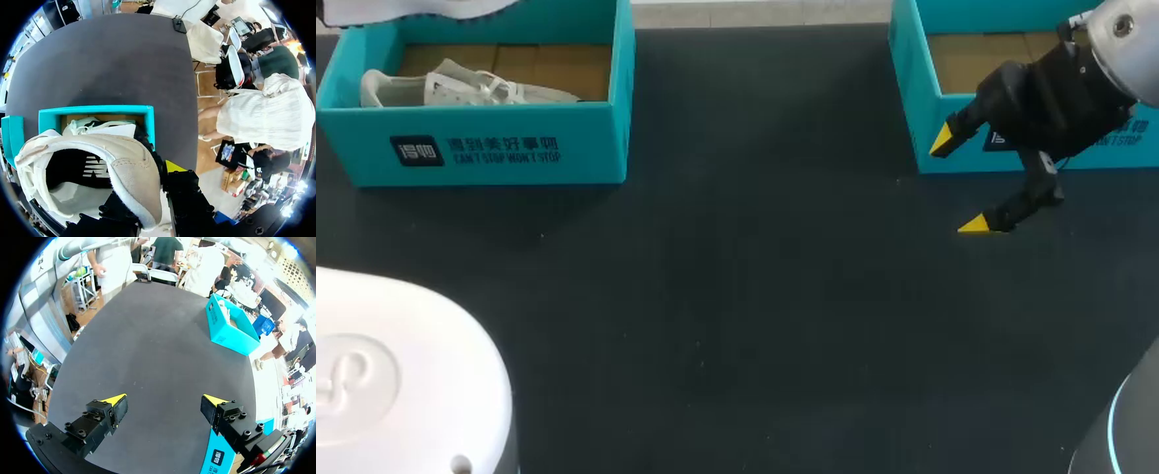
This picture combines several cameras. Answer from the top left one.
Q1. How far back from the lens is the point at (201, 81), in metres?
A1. I'd say 1.282 m.

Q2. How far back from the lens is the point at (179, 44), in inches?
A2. The point at (179, 44) sits about 17.0 in away.

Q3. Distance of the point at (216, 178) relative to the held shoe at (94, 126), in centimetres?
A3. Roughly 194.3 cm in a straight line.

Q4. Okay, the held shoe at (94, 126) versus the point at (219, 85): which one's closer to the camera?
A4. The held shoe at (94, 126) sits closer.

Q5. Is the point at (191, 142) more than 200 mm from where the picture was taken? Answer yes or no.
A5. yes

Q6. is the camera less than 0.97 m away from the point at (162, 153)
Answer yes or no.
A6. yes

